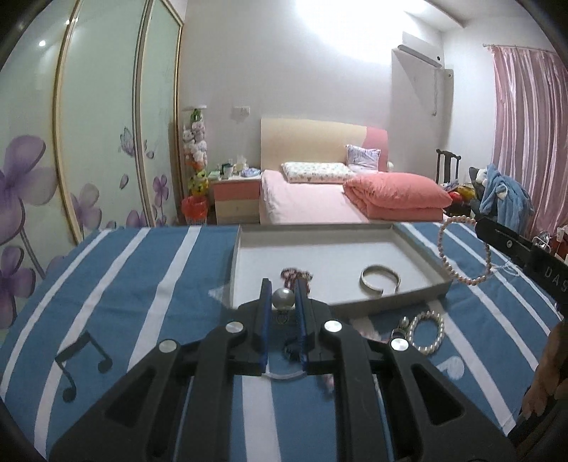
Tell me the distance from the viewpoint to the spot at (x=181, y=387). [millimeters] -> Looks like 50 mm.
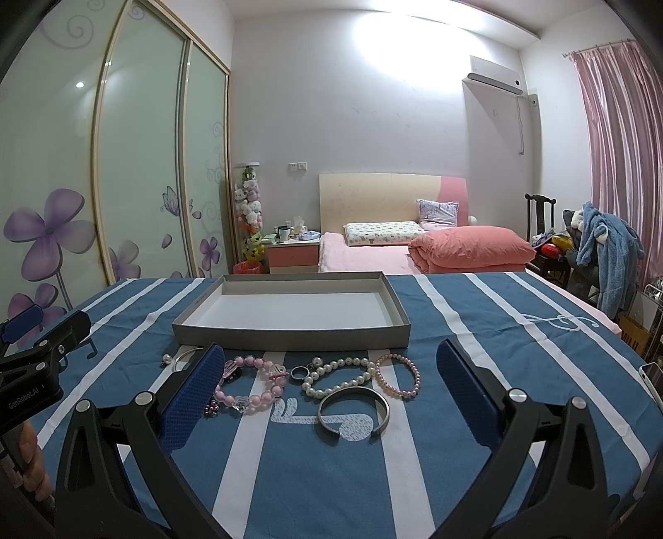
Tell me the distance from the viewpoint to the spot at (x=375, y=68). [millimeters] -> Looks like 1931 mm.
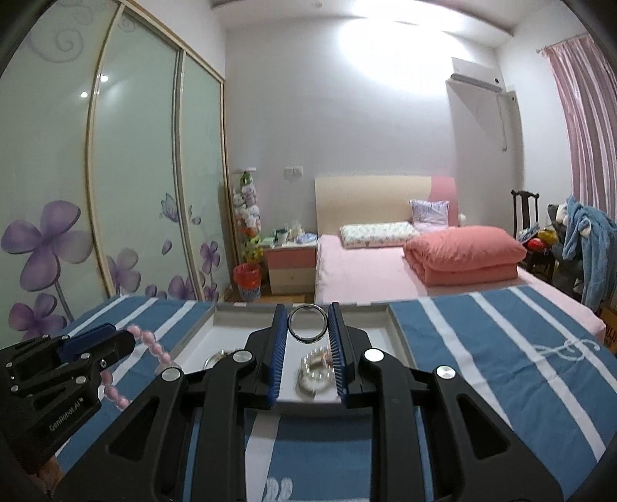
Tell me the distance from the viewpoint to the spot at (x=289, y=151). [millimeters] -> Looks like 2181 mm.
